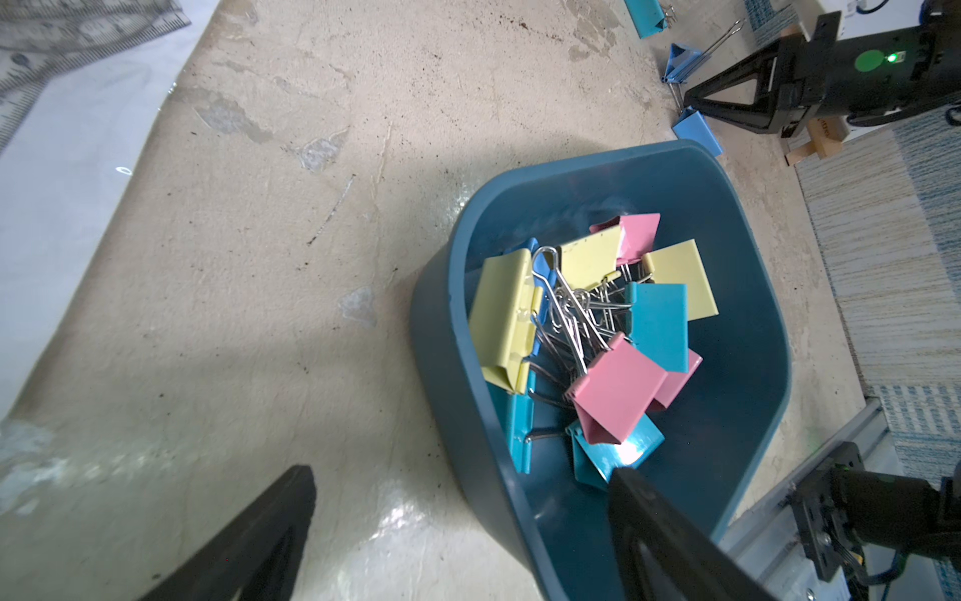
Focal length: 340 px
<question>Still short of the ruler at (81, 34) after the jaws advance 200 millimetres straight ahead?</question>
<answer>nope</answer>
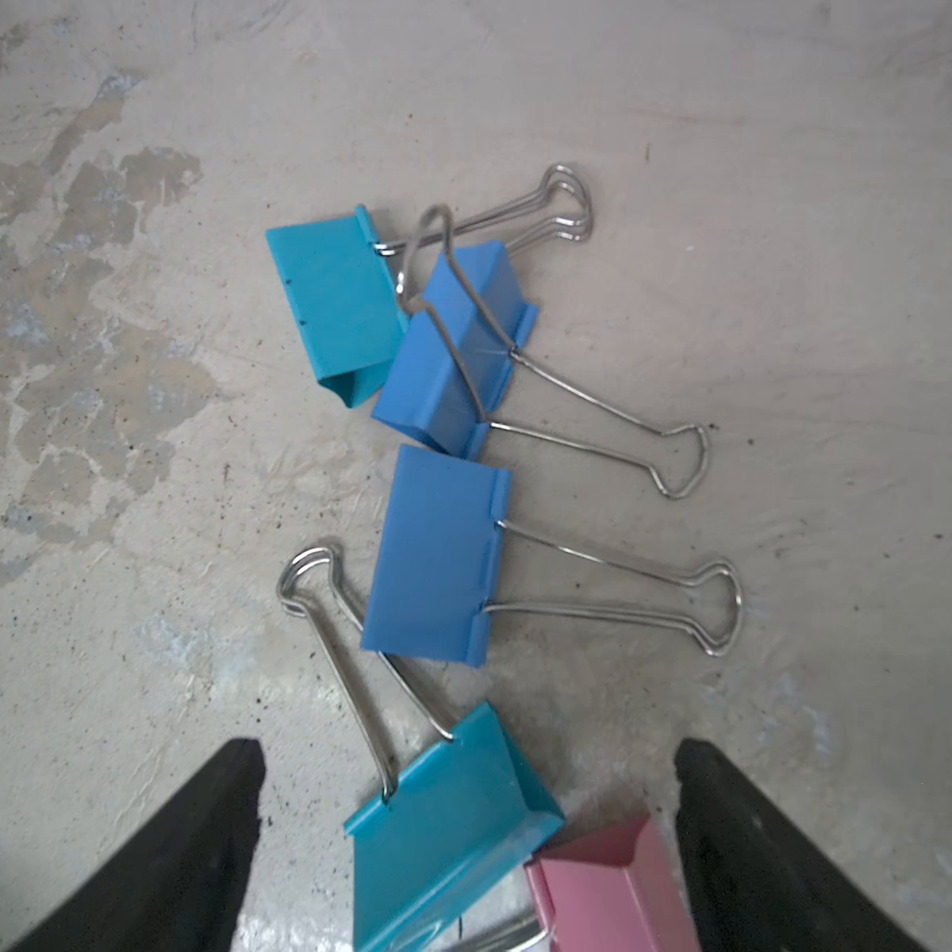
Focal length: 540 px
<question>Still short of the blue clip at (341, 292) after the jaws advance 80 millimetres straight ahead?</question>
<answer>yep</answer>
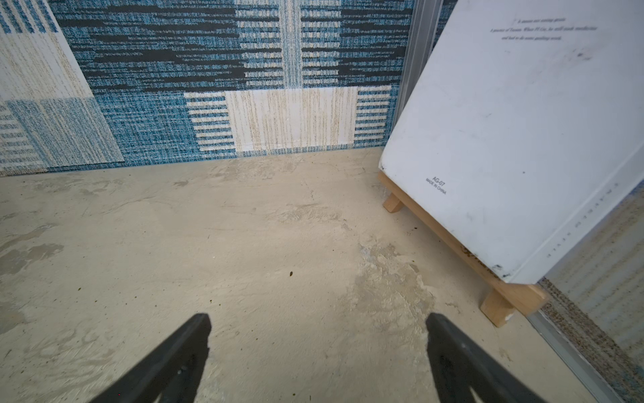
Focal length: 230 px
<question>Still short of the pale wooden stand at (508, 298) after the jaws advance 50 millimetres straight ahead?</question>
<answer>yep</answer>
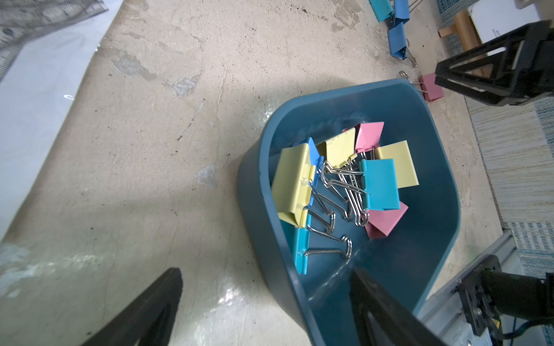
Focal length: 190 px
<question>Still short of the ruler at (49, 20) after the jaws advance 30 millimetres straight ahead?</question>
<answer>yep</answer>
